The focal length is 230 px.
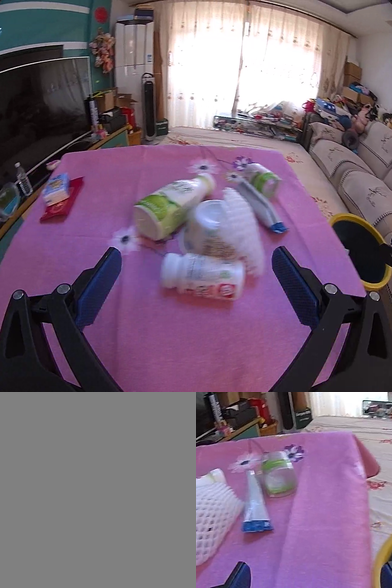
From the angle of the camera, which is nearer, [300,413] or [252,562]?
[252,562]

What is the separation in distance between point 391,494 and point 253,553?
3.380 feet

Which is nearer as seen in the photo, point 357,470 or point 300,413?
point 357,470

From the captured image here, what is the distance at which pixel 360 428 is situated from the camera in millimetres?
2039

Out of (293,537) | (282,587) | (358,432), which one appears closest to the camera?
(282,587)

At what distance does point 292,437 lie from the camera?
480 millimetres

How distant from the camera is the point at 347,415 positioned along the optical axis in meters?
2.71

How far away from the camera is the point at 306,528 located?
27.8 cm

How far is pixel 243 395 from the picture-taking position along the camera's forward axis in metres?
2.14

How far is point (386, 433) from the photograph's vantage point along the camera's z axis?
184.7cm

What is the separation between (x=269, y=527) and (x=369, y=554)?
0.13m

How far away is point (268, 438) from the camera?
49.8 cm

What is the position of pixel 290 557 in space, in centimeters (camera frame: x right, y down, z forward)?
(-0.5, 7.6, 24.4)

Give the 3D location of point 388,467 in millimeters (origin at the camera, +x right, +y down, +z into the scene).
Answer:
(601, -149, 1346)

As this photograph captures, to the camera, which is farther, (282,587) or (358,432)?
(358,432)

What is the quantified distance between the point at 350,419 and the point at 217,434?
1391 millimetres

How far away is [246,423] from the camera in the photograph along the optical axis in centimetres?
210.8

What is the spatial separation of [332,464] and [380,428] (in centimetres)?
182.1

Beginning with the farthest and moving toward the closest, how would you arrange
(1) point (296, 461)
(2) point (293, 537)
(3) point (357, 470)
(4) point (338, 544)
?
(1) point (296, 461)
(3) point (357, 470)
(2) point (293, 537)
(4) point (338, 544)

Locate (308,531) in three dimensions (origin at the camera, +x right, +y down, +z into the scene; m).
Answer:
(0.018, 0.052, 0.273)

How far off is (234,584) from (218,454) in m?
0.46

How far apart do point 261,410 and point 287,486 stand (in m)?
2.17

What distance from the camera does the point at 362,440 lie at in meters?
1.77
